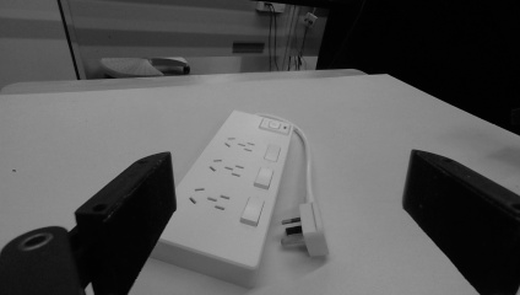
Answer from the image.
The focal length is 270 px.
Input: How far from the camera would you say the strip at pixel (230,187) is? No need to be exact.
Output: 9 inches
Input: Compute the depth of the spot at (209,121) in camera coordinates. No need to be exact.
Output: 15 inches
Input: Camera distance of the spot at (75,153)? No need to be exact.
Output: 11 inches
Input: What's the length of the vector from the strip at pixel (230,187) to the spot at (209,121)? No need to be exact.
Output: 6 inches
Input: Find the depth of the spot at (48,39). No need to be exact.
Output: 44 inches
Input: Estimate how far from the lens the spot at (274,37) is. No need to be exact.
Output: 64 inches
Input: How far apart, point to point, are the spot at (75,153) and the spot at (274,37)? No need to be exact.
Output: 61 inches
